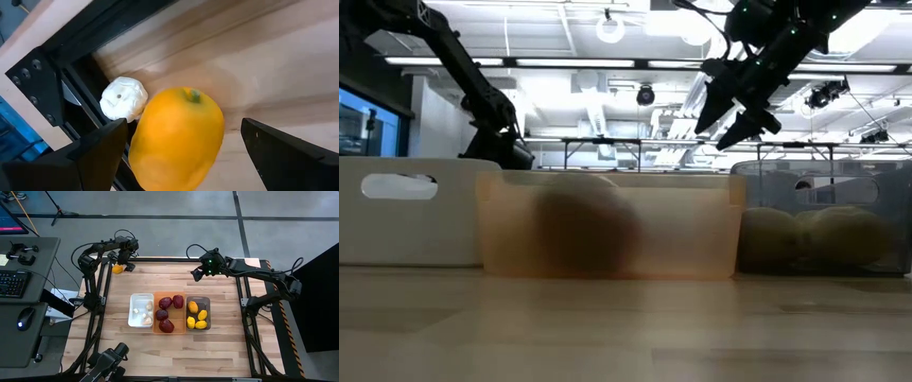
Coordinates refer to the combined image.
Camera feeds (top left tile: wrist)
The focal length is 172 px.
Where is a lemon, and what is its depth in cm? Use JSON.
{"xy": [177, 139], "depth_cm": 8.4}
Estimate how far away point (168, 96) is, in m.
0.093
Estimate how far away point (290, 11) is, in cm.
7.4
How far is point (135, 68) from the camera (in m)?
0.119
